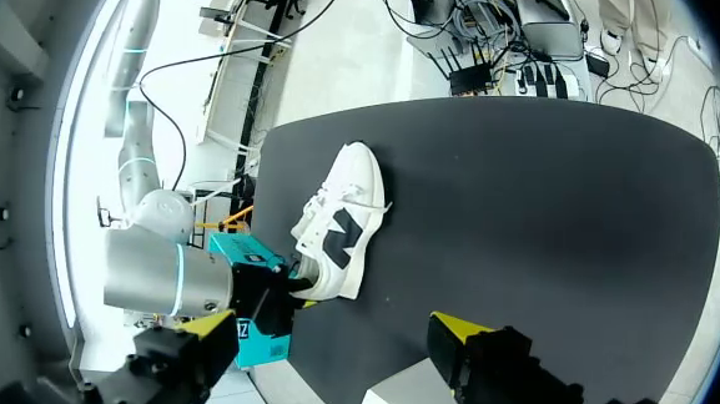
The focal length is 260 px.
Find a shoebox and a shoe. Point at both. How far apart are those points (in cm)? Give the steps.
Shoebox: pixel (261, 348), depth ≈ 64.1 cm
Shoe: pixel (343, 215), depth ≈ 41.9 cm
Gap across the image ≈ 41.6 cm
Depth gap = 64.1 − 41.9 = 22.2 cm
Distance = √(gap across the image² + depth gap²) = √(41.6² + 22.2²) = 47.2 cm
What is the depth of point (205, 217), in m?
3.130
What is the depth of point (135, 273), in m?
0.233
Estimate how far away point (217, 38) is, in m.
2.656
